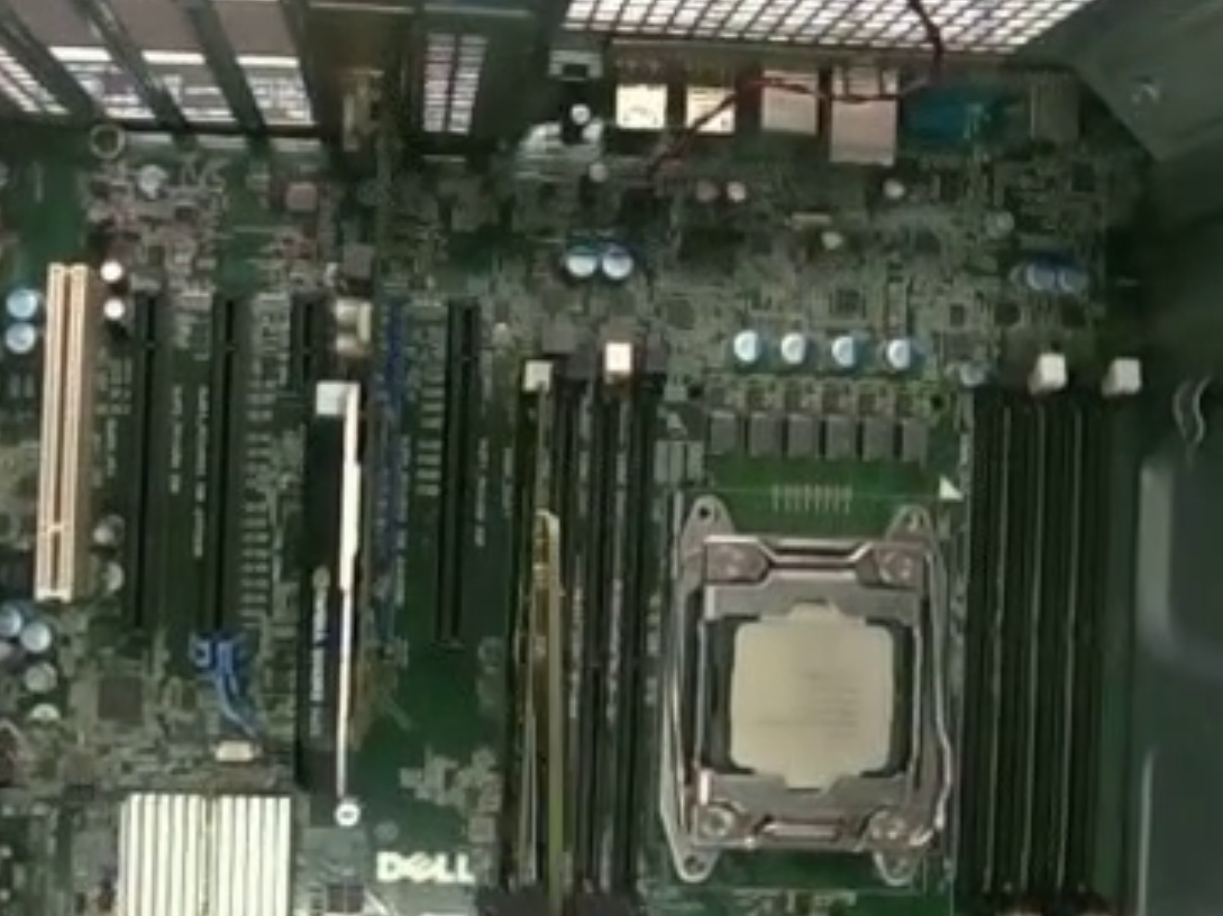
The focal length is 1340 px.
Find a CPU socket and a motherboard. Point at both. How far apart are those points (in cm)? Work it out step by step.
CPU socket: pixel (803, 742), depth ~ 35.3 cm
Motherboard: pixel (608, 503), depth ~ 35.7 cm
Gap across the image ~ 8.1 cm
Depth gap = 35.7 - 35.3 = 0.4 cm
Distance = sqrt(gap across the image**2 + depth gap**2) = sqrt(8.1**2 + 0.4**2) = 8.1 cm
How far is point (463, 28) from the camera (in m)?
0.258
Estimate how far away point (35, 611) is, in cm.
35.0
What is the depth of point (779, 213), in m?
0.361
